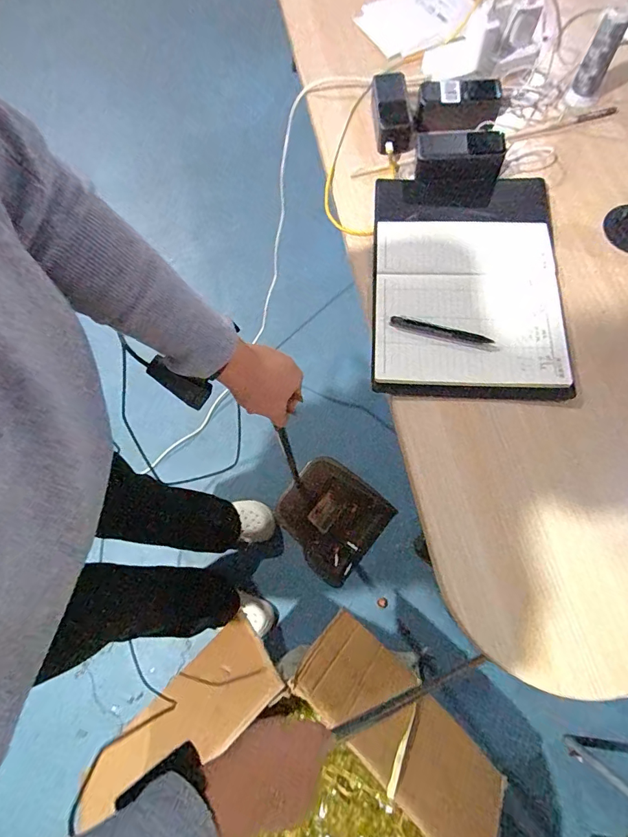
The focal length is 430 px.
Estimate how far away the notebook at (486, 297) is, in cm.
61.4
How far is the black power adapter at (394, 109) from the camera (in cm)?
71.2
